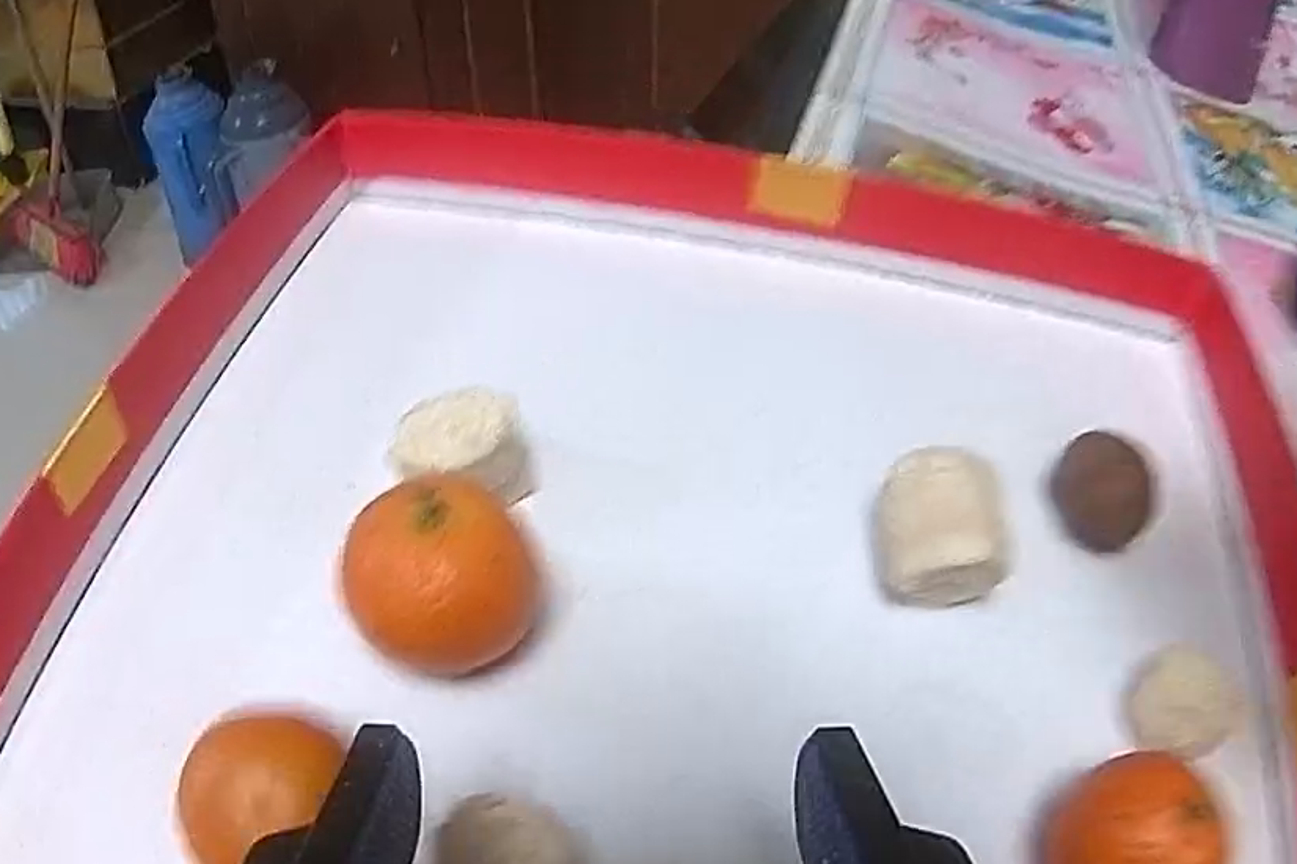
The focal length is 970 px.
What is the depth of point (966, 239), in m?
0.249
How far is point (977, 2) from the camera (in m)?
0.444
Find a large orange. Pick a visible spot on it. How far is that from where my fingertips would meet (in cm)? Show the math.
Where the fingertips would meet: pixel (606, 750), depth ≈ 13.1 cm
Large orange: pixel (438, 572), depth ≈ 15.5 cm
Forward = object depth − fingertip depth = 15.5 − 13.1 = 2.4 cm
Right of the fingertips ≈ -2.7 cm
Down from the fingertips ≈ -2.3 cm
Distance = √(forward² + right² + down²) = √(2.4² + (-2.7)² + (-2.3)²) = 4.3 cm
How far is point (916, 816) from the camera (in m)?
0.158
